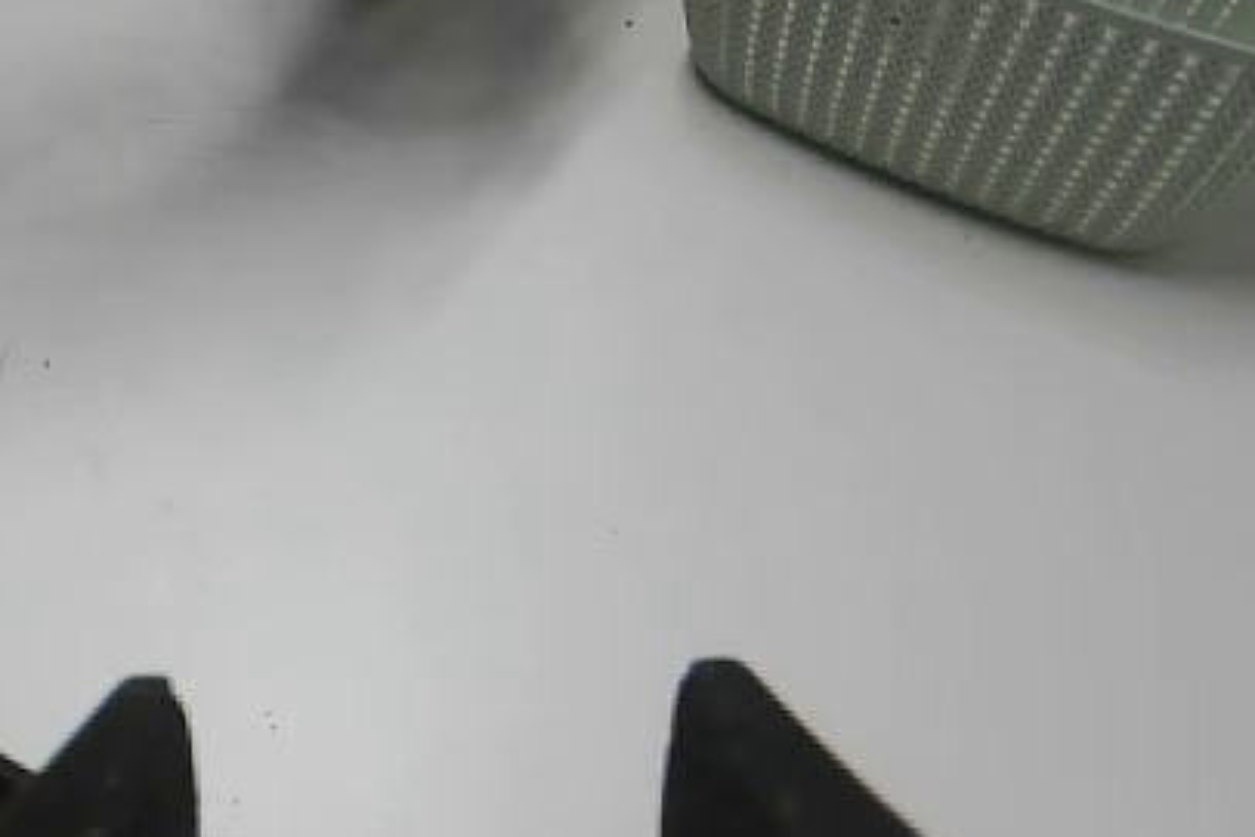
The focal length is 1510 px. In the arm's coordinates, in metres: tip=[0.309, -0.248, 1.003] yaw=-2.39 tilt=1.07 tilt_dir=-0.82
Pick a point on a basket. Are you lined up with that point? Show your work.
Basket: at (1058, 7)
Spot straight below the gripper: below the picture
Error right in the picture ≈ 0.172 m
Error up in the picture ≈ 0.290 m
Picture right, in the arm's axes = (cos(yaw), sin(yaw)) = (cos(-2.39), sin(-2.39)) = (-0.731, -0.683)
Picture up, in the arm's axes = (-sin(yaw), cos(yaw)) = (0.683, -0.731)
Move = error right × picture right + error up × picture up = 0.172 × (-0.731, -0.683) + 0.290 × (0.683, -0.731) = (0.072, -0.329) m
Goal = tip + move = (0.309, -0.248) + (0.072, -0.329) = (0.381, -0.577) m
Distance to move = √(0.072² + (-0.329)²) = 0.337 m
Lined up (within 0.02 m)? 0.337 ≥ 0.02, so no
